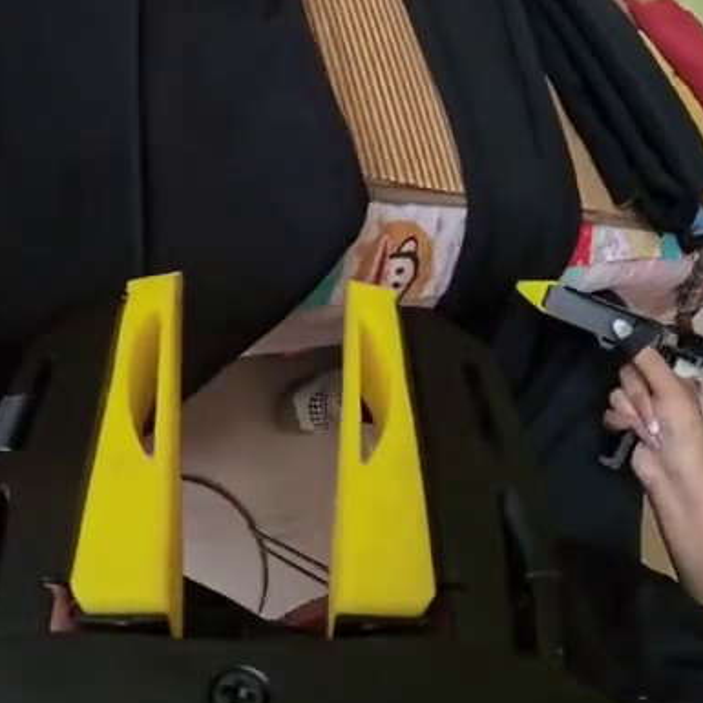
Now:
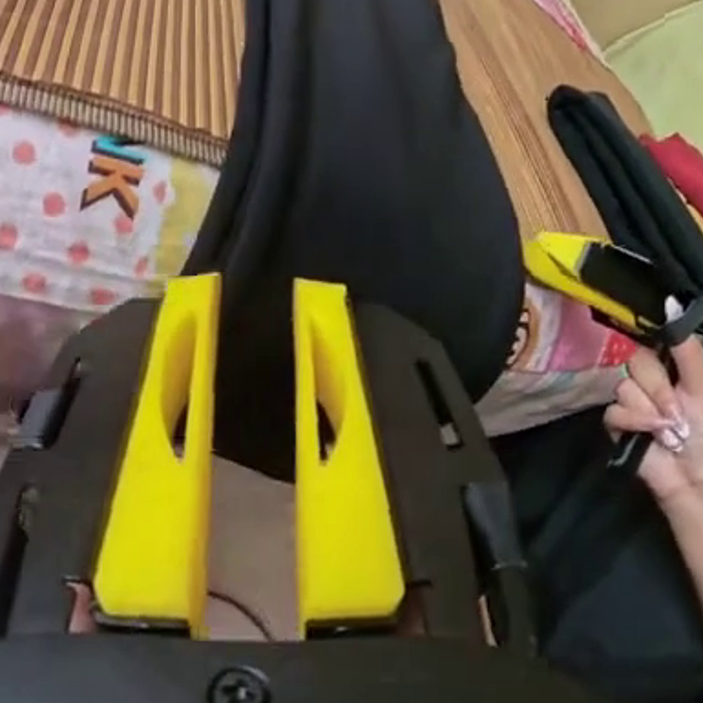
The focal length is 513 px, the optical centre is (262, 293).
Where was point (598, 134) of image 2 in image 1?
[555, 5]
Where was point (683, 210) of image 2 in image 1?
[663, 95]
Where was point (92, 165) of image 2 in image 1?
out of view
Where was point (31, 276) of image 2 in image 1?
out of view
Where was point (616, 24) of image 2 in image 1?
out of view
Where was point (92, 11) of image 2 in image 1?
out of view
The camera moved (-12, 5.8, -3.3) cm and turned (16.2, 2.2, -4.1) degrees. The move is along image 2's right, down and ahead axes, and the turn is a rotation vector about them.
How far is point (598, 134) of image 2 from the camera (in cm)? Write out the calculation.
In image 1: (555, 5)
Lens distortion: too large to triangulate
Depth: about 57.1 cm
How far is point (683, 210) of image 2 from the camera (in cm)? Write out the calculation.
In image 1: (663, 95)
Lens distortion: too large to triangulate
Depth: about 57.8 cm
